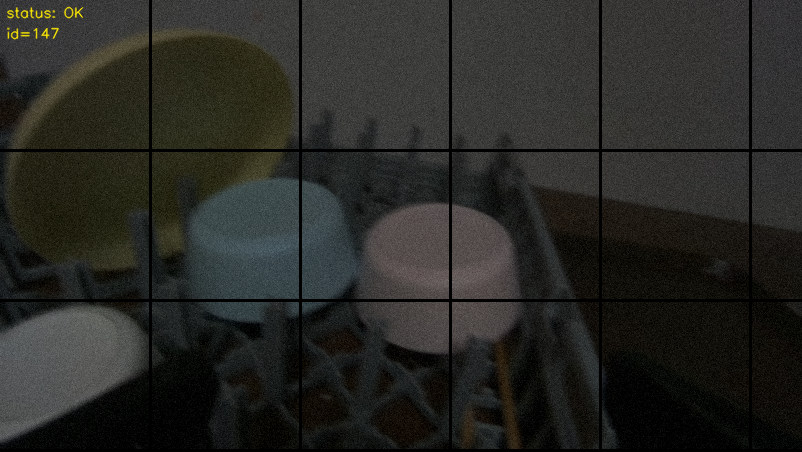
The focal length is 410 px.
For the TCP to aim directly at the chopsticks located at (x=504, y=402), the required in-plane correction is 0.065 meters right and 0.145 meters down.
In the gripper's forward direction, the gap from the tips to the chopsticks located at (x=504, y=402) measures 0.115 meters.
